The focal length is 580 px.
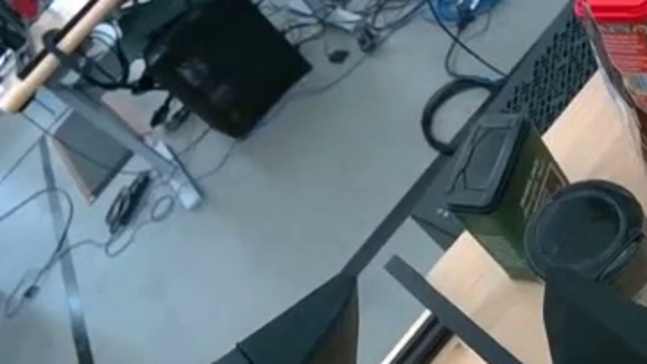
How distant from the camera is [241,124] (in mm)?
2554

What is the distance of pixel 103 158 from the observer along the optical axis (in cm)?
342.4

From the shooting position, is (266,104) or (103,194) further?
(103,194)

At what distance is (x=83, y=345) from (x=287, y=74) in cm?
140.0

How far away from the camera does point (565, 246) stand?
0.645 ft

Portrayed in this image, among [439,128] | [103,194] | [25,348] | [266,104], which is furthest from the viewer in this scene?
[103,194]

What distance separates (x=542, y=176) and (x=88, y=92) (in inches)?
94.51

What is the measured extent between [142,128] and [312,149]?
1439mm

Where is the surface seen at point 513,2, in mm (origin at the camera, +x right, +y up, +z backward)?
(645, 608, -1915)

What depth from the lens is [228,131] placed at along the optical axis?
8.460 ft

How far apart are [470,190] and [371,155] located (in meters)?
1.689

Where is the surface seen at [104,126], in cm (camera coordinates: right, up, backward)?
(-88.8, 22.7, -254.4)

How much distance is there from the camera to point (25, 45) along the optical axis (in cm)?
231.1

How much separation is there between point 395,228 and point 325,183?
43.2cm

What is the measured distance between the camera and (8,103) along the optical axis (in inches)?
81.98

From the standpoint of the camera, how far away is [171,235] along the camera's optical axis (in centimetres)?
254.7

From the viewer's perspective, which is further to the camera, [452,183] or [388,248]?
[388,248]

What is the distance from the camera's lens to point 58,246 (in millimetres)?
3253

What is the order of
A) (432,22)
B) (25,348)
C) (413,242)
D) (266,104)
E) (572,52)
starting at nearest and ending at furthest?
(572,52)
(413,242)
(432,22)
(266,104)
(25,348)

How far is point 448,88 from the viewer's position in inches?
73.96

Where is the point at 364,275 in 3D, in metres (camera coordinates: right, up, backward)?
(0.123, -0.269, -1.670)

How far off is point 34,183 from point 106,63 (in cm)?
203.8
